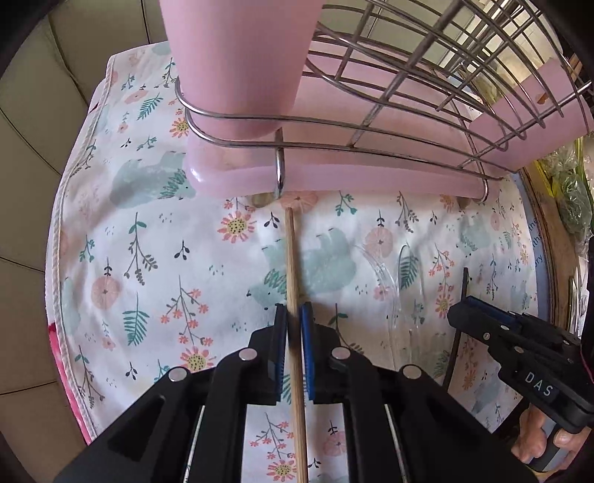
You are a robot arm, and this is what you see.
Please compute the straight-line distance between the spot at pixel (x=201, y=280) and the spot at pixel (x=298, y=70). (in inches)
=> around 4.5 inches
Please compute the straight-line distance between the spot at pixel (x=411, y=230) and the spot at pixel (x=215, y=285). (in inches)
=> around 5.4 inches
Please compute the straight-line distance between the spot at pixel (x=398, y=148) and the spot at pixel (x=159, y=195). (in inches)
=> around 6.1 inches
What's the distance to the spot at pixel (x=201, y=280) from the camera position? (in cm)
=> around 12.0 centimetres
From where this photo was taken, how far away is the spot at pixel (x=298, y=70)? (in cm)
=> around 7.1 centimetres
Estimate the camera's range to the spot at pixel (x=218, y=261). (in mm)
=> around 124 millimetres
